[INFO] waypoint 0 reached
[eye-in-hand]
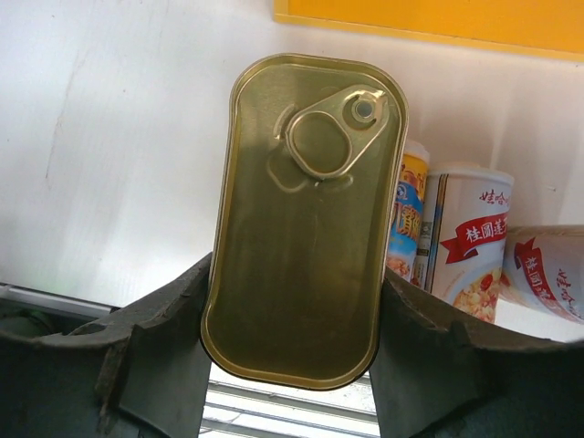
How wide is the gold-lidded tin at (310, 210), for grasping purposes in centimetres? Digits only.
5.3
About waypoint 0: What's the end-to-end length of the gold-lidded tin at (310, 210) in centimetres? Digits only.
10.1
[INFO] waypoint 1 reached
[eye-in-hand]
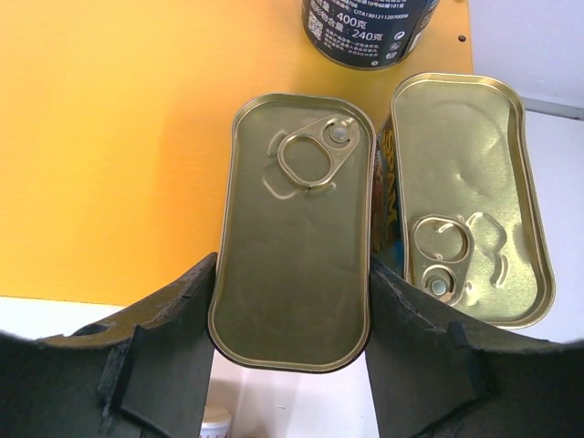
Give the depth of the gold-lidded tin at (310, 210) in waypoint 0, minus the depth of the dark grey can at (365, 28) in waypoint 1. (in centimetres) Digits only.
-6.4
